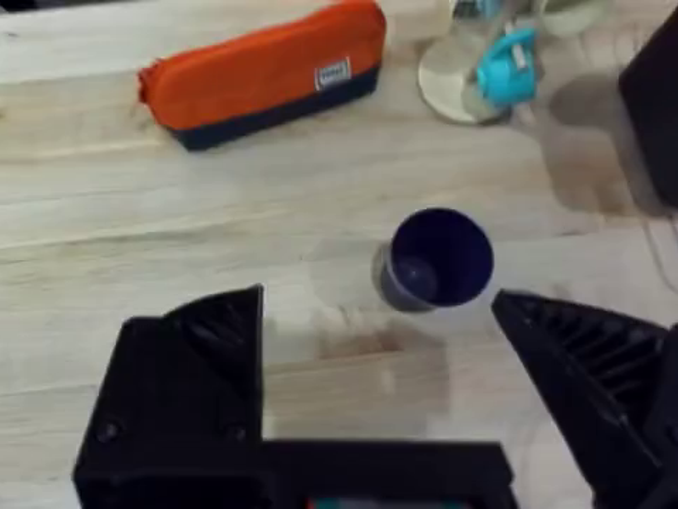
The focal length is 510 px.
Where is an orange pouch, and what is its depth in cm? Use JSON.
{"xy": [238, 85], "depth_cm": 46.6}
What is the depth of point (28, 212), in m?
0.518
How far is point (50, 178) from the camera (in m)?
0.526
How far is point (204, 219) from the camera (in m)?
0.507
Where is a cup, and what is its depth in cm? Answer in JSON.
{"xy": [439, 260], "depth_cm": 45.9}
